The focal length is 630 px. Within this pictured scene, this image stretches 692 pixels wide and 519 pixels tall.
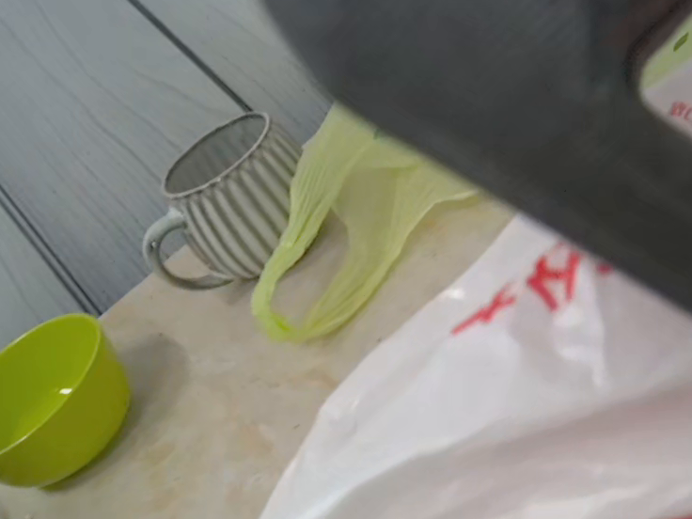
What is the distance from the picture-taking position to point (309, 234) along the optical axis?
41.6 centimetres

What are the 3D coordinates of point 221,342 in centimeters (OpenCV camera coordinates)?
(-7.7, 5.4, 43.8)

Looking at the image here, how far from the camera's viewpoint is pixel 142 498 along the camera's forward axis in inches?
14.42

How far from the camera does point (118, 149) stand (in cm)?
60.2

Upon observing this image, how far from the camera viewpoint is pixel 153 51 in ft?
2.004

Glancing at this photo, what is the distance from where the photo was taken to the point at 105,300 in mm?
596

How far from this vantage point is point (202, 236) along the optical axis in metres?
0.449

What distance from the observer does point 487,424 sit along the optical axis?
0.061 meters

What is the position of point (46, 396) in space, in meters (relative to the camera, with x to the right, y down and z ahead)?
(-0.193, 0.090, 0.471)

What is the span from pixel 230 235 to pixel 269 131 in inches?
2.59

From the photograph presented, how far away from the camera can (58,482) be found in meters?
0.416

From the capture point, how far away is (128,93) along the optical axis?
60.5cm

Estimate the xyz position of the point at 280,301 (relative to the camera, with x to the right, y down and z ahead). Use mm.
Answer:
(-39, 29, 438)
